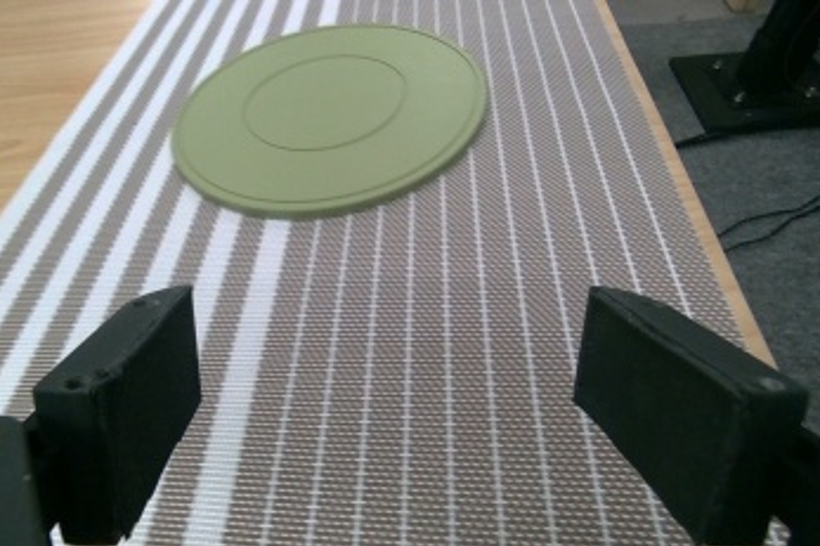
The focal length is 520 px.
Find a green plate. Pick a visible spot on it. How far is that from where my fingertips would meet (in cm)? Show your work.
Where the fingertips would meet: at (387, 313), depth ≈ 11.2 cm
Green plate: at (329, 114), depth ≈ 25.4 cm
Forward = object depth − fingertip depth = 25.4 − 11.2 = 14.2 cm
Right of the fingertips ≈ -1.7 cm
Down from the fingertips ≈ -9.0 cm
Distance = √(forward² + right² + down²) = √(14.2² + (-1.7)² + (-9.0)²) = 16.9 cm
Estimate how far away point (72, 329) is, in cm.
19.9
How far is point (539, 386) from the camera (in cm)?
15.7
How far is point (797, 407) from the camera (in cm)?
6.0
